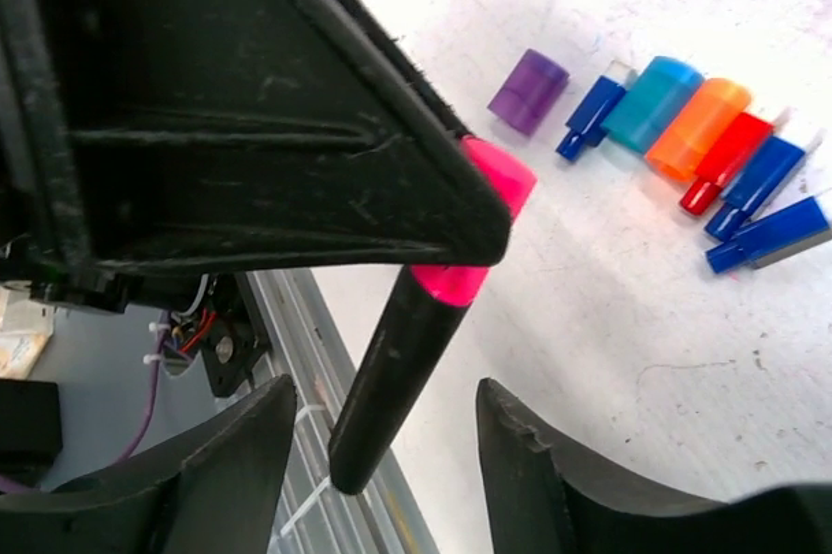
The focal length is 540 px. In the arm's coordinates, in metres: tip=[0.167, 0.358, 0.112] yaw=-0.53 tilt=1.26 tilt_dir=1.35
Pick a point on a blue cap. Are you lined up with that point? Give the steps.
Blue cap: at (667, 85)
Spot straight below the gripper: (384, 391)
Error right in the image: about 0.062 m
Error up in the image: about 0.113 m
Image right, in the arm's axes = (cos(yaw), sin(yaw)) = (cos(-0.53), sin(-0.53)) = (0.863, -0.506)
Image up, in the arm's axes = (-sin(yaw), cos(yaw)) = (0.506, 0.863)
Move = error right * image right + error up * image up = 0.062 * (0.863, -0.506) + 0.113 * (0.506, 0.863) = (0.111, 0.066) m
Goal = tip + move = (0.167, 0.358) + (0.111, 0.066) = (0.278, 0.424) m
Distance to move = sqrt(0.111^2 + 0.066^2) = 0.129 m
Lined up (within 0.02 m)? 0.129 >= 0.02, so no
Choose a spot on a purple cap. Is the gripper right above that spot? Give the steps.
Purple cap: at (535, 84)
Spot straight below the gripper: (384, 391)
Error right in the image: about 0.011 m
Error up in the image: about 0.142 m
Image right, in the arm's axes = (cos(yaw), sin(yaw)) = (cos(-0.53), sin(-0.53)) = (0.863, -0.506)
Image up, in the arm's axes = (-sin(yaw), cos(yaw)) = (0.506, 0.863)
Move = error right * image right + error up * image up = 0.011 * (0.863, -0.506) + 0.142 * (0.506, 0.863) = (0.081, 0.117) m
Goal = tip + move = (0.167, 0.358) + (0.081, 0.117) = (0.248, 0.475) m
Distance to move = sqrt(0.081^2 + 0.117^2) = 0.142 m
Lined up (within 0.02 m)? 0.142 >= 0.02, so no
